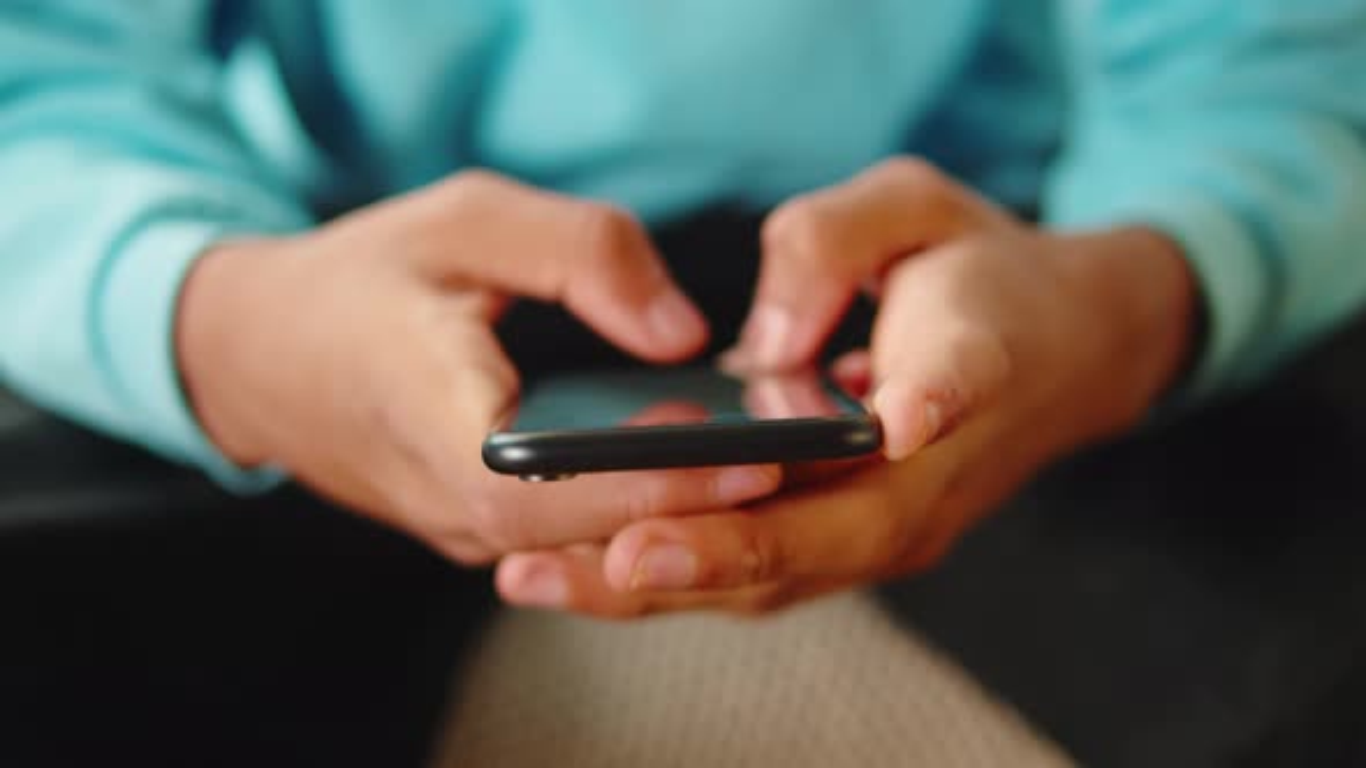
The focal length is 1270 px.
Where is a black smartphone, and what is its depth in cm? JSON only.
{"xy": [679, 424], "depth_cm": 22.6}
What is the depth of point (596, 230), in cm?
32.5
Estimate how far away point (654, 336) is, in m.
0.33
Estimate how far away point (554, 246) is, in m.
0.33
